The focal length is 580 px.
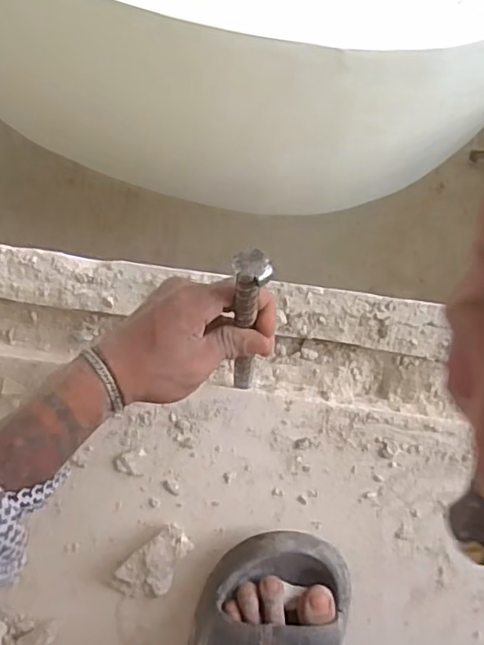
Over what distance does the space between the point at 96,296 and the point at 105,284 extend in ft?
0.048

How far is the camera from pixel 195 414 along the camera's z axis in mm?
514

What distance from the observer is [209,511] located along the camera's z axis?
20.17 inches

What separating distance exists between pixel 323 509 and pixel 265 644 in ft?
0.380

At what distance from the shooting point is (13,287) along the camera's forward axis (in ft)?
1.839

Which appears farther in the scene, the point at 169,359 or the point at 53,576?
the point at 53,576

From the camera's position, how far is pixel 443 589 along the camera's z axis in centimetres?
50.3

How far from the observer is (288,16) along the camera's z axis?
1.018 meters

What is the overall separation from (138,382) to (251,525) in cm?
19.2

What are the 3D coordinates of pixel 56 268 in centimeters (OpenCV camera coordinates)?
(-17.8, -5.2, 55.9)

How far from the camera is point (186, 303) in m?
0.399

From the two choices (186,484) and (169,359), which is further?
(186,484)

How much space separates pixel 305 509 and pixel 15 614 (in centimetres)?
26.8

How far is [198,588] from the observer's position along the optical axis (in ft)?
1.666

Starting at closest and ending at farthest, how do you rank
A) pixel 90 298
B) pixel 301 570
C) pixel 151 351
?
pixel 151 351
pixel 301 570
pixel 90 298

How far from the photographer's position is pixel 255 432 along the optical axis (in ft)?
1.679

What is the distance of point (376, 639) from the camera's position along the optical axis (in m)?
0.504

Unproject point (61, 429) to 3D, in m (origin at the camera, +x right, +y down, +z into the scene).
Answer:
(-0.117, 0.070, 0.380)

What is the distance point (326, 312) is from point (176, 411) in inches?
6.62

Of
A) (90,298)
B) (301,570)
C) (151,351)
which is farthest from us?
(90,298)

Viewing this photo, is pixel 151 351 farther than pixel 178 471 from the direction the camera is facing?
No

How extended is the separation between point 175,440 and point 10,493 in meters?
0.181

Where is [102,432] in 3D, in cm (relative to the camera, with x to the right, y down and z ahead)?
(-12.3, 9.7, 51.6)
